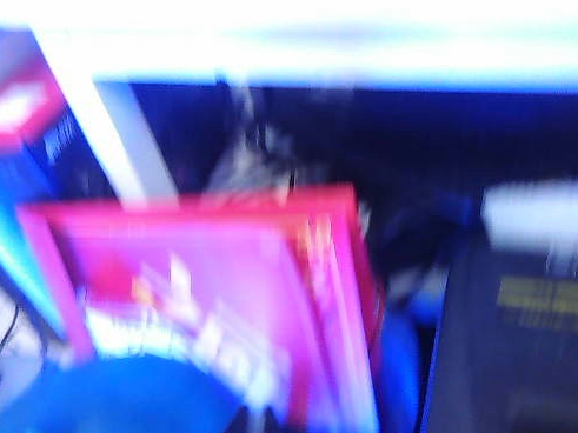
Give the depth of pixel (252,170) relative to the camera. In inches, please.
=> 34.0 inches.
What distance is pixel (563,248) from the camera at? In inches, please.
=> 17.4 inches.
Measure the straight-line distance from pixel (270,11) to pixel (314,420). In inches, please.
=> 15.3 inches.
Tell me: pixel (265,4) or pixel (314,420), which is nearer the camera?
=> Pixel (265,4).
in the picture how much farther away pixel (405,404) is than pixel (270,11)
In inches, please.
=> 4.7 inches.
